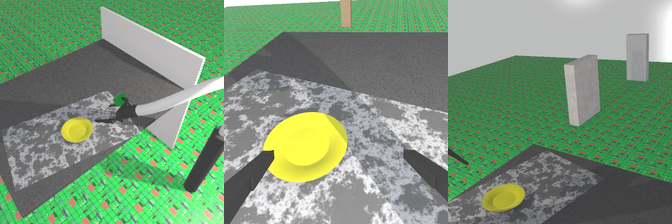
Looking at this photo, what's the depth of the plate @ (306, 146)? Give it in centimetres.
31.8
which is deeper point (401, 69) or point (319, 184)
point (401, 69)
From the camera, how far is point (300, 109)? Give it in centimetres.
40.3
What's the camera depth reading for point (249, 134)? Give it in centimetres.
35.5
depth from camera for point (298, 172)
Give it in centimetres.
27.3
Give me the range from the camera to point (388, 147). Give it in centimetres.
31.0
How far into the scene is point (442, 117), counting from the camera? Give it in centimetres.
35.3
